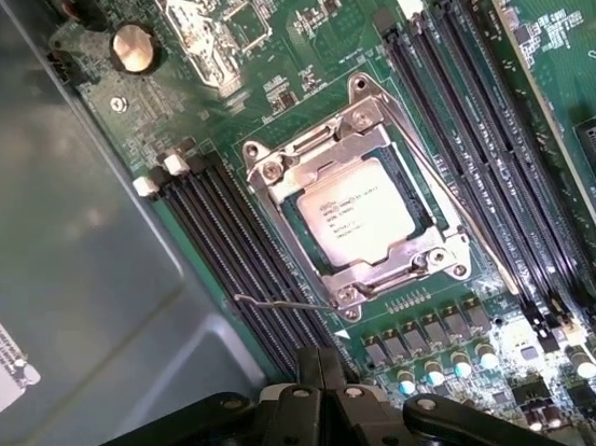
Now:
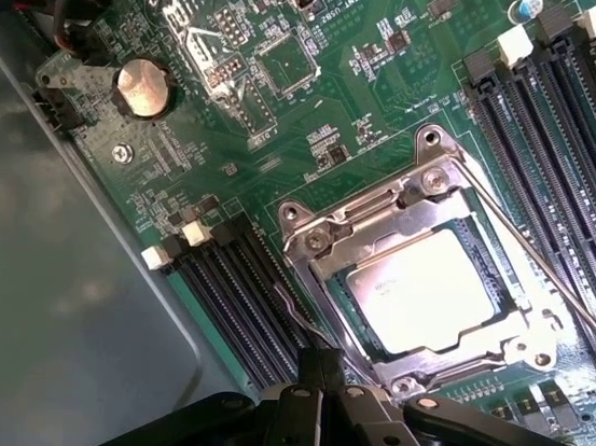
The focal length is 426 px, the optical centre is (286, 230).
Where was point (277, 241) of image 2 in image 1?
[242, 174]
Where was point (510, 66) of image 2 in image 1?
[411, 21]
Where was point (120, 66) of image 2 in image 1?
[115, 31]
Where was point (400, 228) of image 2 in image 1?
[336, 158]
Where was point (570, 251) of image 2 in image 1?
[476, 176]
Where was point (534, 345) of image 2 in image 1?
[451, 257]
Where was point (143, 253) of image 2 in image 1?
[134, 183]
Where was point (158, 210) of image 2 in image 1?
[148, 151]
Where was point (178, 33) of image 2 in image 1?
[160, 3]
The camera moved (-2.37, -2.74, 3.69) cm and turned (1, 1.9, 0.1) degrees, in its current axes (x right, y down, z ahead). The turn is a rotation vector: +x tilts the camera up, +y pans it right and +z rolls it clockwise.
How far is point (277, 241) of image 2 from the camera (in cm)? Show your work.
Same point in image 1: (242, 174)
Lens distortion: small
Corrected for the turn = (242, 174) rotated by (-1, -1.9, -0.1) degrees = (228, 181)
Parallax in y = 181 - 241 = -60 px
Pixels from centre = 181 - 230 = -49 px
Depth = (focal length * move down - pixels from centre * move ahead) / parallax = (426 * (-2.74) - (-49) * 3.69) / (-60) = (-1167.24 - (-180.81)) / (-60) = -986.43 / (-60) = 16.4 cm
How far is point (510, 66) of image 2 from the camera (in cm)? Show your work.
Same point in image 1: (411, 21)
Lens distortion: small
Corrected for the turn = (411, 21) rotated by (-1, -1.9, -0.1) degrees = (394, 32)
Parallax in x = 394 - 510 = -116 px
Pixels from centre = 394 - 286 = 108 px
Depth = (focal length * move right - pixels from centre * move ahead) / parallax = (426 * (-2.37) - 108 * 3.69) / (-116) = (-1009.62 - 398.52) / (-116) = -1408.14 / (-116) = 12.1 cm
